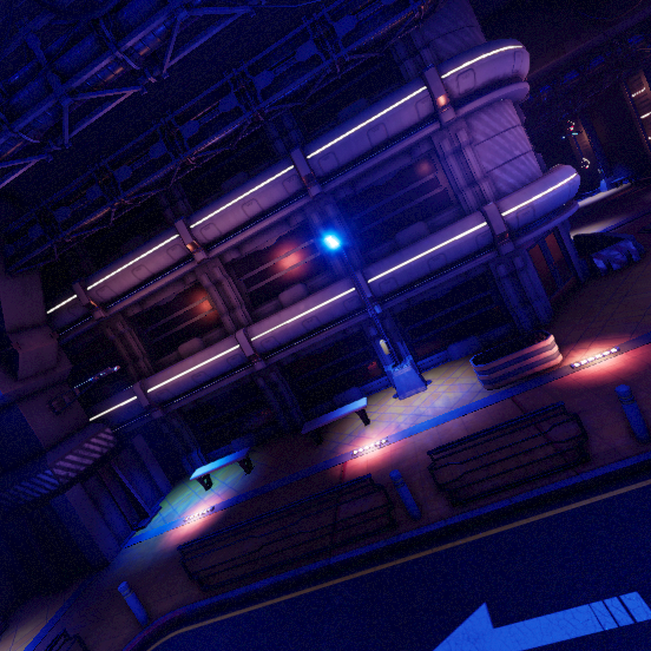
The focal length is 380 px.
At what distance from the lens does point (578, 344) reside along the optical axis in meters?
11.1

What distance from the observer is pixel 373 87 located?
13.2m

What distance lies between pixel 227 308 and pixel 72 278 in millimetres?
6780

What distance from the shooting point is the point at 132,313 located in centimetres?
1578

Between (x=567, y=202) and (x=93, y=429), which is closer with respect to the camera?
(x=567, y=202)

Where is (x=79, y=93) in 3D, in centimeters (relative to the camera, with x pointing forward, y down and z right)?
(654, -409, -434)

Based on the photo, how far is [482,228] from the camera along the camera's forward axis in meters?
12.5

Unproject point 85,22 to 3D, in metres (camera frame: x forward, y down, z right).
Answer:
(6.56, -5.37, -4.27)

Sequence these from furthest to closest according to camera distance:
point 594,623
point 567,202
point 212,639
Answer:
1. point 567,202
2. point 212,639
3. point 594,623

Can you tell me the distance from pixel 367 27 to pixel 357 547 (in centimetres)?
1249

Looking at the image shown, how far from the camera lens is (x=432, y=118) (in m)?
12.4

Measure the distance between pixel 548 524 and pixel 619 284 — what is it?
11.0m

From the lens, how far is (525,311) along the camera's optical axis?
1352 cm

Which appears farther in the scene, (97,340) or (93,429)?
(97,340)

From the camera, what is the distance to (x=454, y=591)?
6115 millimetres

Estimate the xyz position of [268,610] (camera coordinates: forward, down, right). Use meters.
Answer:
(7.60, 5.68, -1.15)

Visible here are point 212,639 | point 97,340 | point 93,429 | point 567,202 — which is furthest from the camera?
point 97,340

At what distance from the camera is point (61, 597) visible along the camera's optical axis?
11849mm

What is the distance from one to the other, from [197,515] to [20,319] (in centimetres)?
912

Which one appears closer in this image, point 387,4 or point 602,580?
point 602,580

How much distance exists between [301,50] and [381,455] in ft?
36.6

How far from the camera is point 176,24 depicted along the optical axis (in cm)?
607

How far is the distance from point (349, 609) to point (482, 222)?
1121cm
